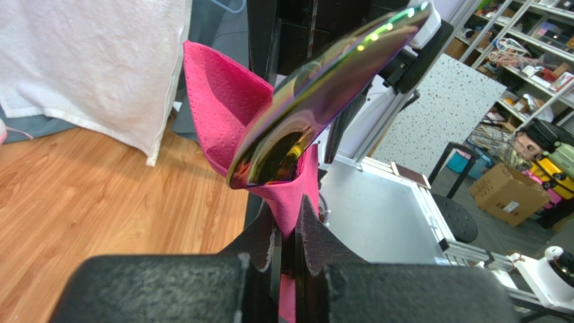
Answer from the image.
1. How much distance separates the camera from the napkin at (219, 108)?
~100 millimetres
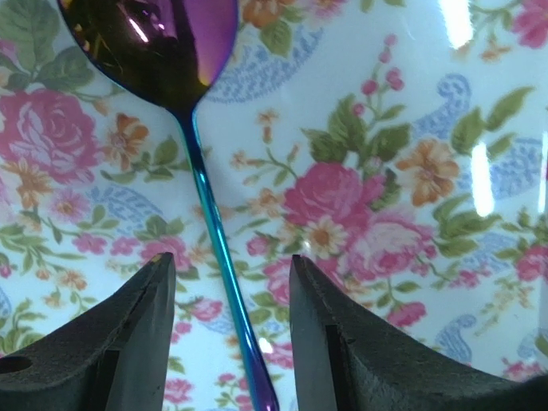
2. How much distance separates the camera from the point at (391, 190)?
~173 millimetres
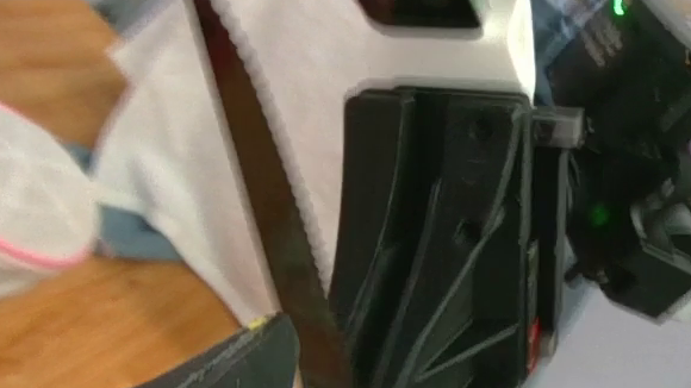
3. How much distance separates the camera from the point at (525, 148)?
~232 millimetres
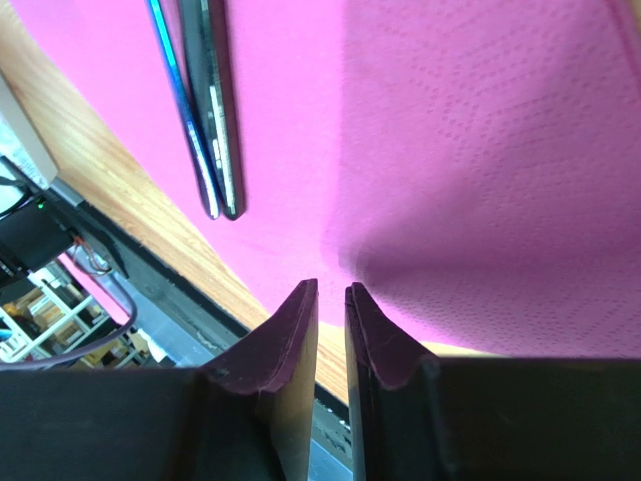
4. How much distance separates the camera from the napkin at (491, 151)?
~83 millimetres
